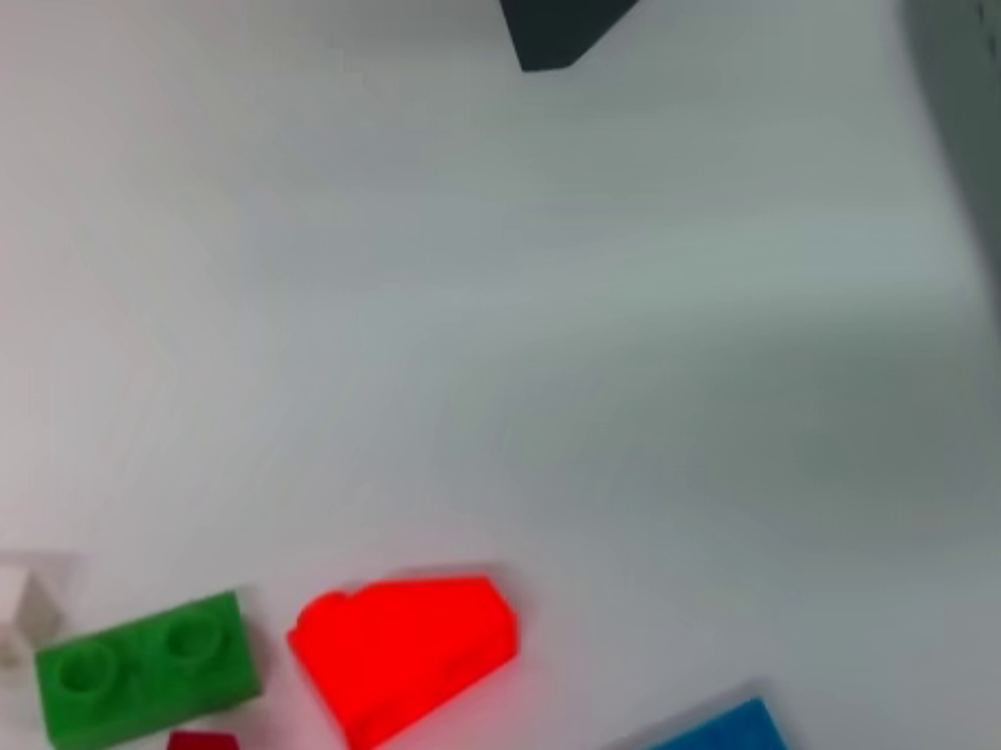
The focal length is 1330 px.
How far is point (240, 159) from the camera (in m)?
0.282
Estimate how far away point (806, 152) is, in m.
0.298
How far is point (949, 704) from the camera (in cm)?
22.5
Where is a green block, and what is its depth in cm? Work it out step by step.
Position in the image: (126, 682)
Opposite edges: (127, 623), (162, 728)
Apparent size = sqrt((162 - 127)^2 + (728 - 623)^2) = 111 px
Actual size ≈ 1.7 cm
Depth = focal length * actual size / apparent size = 1330 * 1.7 / 111 = 20.4 cm
